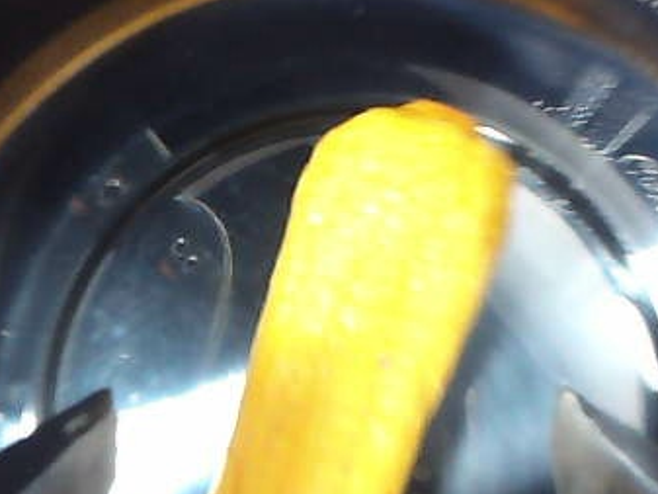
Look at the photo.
- how much do we translate the arm in the plane at right angles to the fingers to target the corn located at (354, 383)
(in inches) Format: JSON Count right and down as positive.
- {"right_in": 0.1, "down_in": -0.1}
